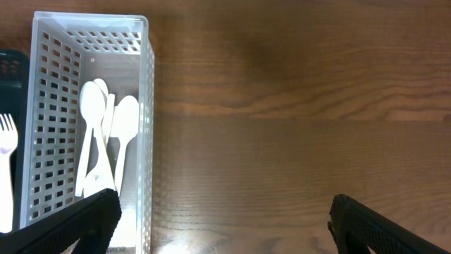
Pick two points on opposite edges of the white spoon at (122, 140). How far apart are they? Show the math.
True size ≈ 12.9 cm
Edges: (115, 185), (130, 96)
Size in pixels = √((130 − 115)² + (185 − 96)²) = 90 px
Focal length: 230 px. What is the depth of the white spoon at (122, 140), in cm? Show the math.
Depth = focal length × true size ÷ size in pixels = 230 × 12.9 ÷ 90 = 33.0 cm
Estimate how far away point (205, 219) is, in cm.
33.9
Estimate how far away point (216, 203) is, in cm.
34.1
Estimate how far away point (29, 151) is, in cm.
24.4
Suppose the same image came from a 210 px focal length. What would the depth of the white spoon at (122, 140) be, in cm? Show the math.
Depth = focal length × true size ÷ size in pixels = 210 × 12.9 ÷ 90 = 30.1 cm
